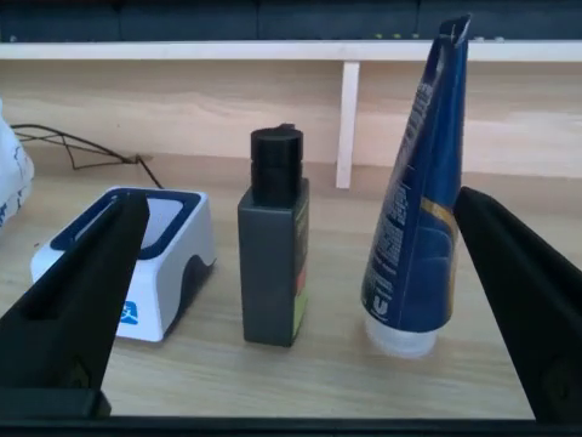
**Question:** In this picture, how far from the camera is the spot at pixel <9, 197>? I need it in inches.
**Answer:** roughly 14.8 in

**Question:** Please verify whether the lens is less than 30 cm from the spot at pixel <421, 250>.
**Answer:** yes

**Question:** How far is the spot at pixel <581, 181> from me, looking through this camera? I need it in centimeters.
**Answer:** roughly 48.6 cm

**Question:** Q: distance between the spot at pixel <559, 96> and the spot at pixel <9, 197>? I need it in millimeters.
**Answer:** roughly 597 mm

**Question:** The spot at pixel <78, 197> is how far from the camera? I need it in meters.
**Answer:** roughly 0.477 m

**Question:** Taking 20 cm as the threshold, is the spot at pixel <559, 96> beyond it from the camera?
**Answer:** yes

